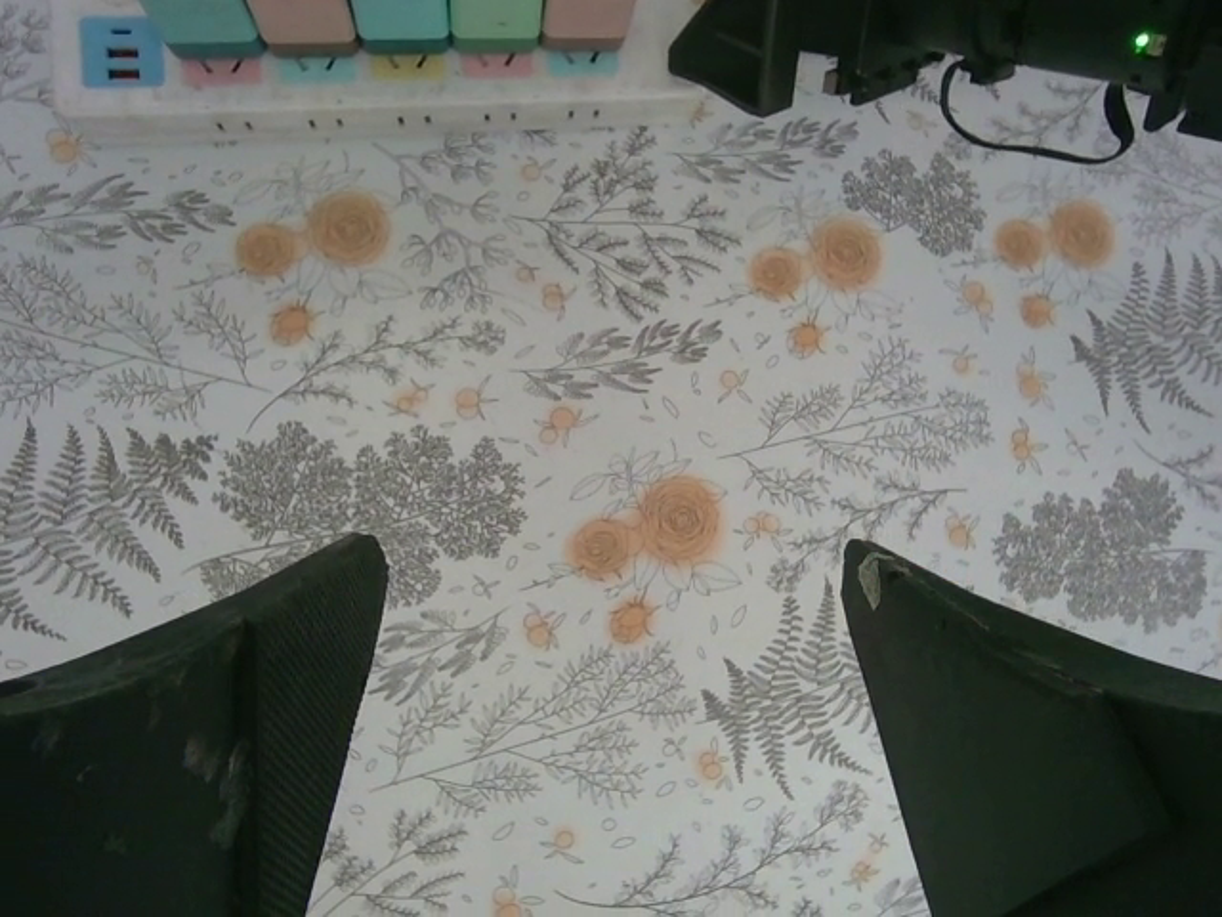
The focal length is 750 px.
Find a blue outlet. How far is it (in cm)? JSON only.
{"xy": [121, 46], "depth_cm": 34.4}
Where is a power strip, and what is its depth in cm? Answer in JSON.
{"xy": [125, 90], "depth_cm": 34.5}
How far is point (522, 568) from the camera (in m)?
0.368
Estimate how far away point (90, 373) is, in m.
0.350
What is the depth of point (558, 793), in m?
0.360
